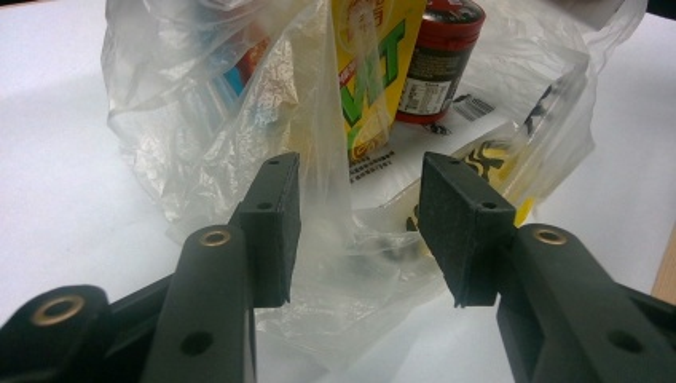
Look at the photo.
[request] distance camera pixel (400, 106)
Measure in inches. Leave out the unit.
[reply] 9.8
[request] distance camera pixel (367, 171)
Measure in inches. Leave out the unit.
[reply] 8.6
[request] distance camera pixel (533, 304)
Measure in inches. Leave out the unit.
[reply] 2.5
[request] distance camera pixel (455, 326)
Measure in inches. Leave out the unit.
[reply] 6.3
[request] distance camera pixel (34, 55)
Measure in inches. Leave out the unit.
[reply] 10.6
